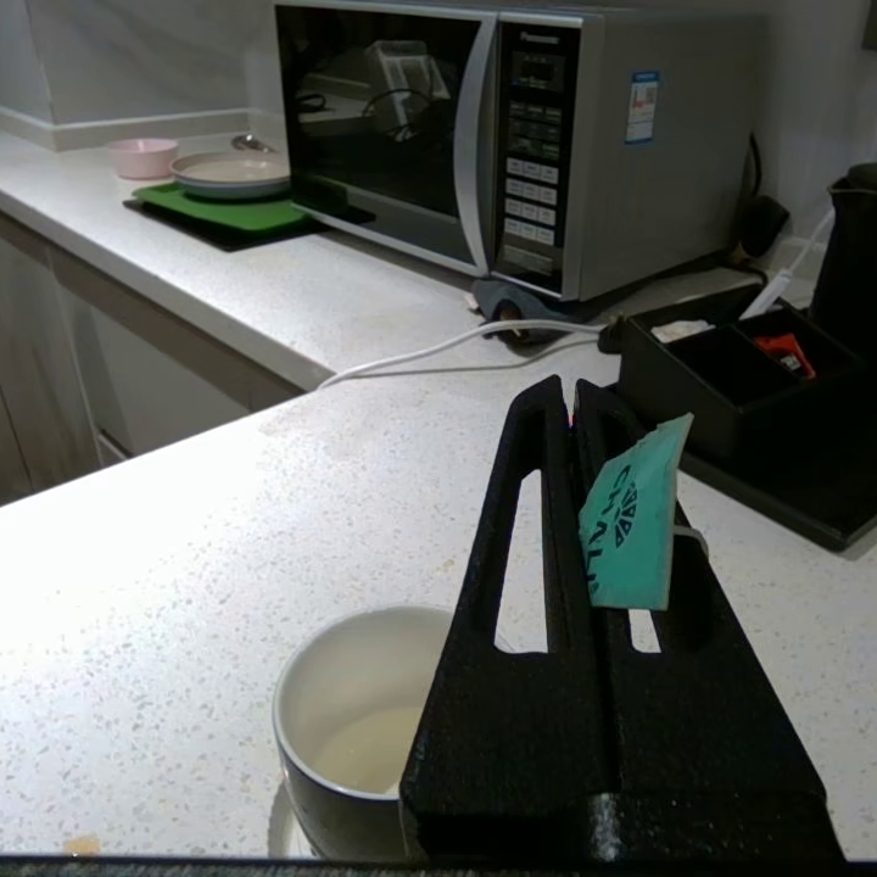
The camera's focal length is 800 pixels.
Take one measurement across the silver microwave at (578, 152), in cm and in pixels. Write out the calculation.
Actual span ~ 56.3 cm
Edges: (289, 141), (744, 159)
Span in the image = sqrt((744 - 289)**2 + (159 - 141)**2) = 455 px
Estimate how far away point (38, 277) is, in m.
1.308
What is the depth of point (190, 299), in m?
0.881
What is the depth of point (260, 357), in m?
0.817
